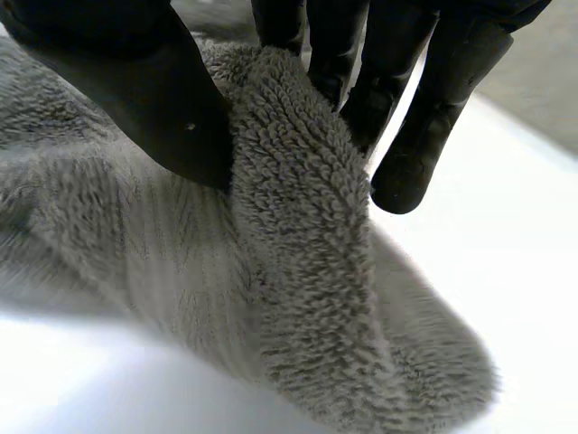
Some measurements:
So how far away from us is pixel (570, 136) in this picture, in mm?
about 602 mm

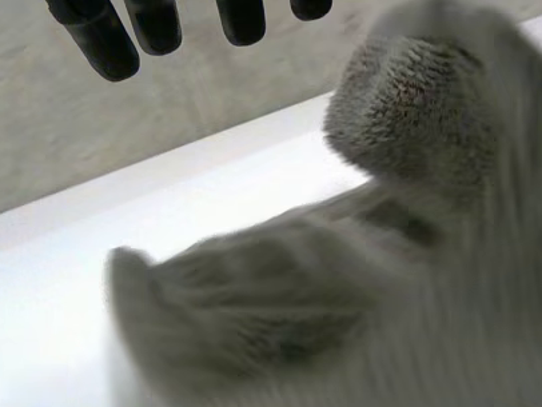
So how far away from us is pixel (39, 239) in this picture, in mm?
about 433 mm

